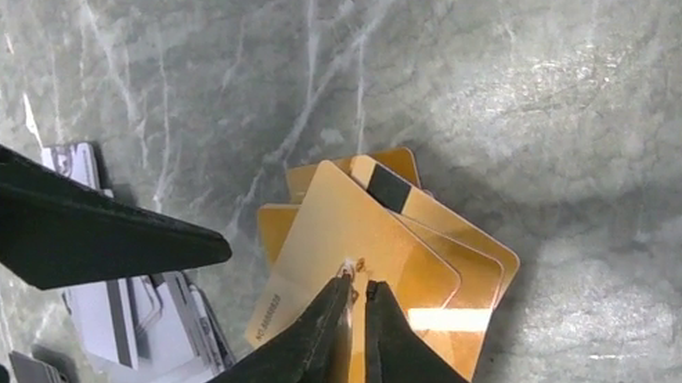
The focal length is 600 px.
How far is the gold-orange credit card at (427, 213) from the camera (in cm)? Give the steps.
Actual span ≈ 5.4 cm
Endpoints: (355, 157), (513, 279)
Span in the image = √((513 − 355)² + (279 − 157)²) = 200 px
Distance = focal length × actual span ÷ span in the image = 600 × 5.4 ÷ 200 = 16.2 cm
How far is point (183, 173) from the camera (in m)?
0.247
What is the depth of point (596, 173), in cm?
14.9
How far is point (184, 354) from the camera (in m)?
0.264
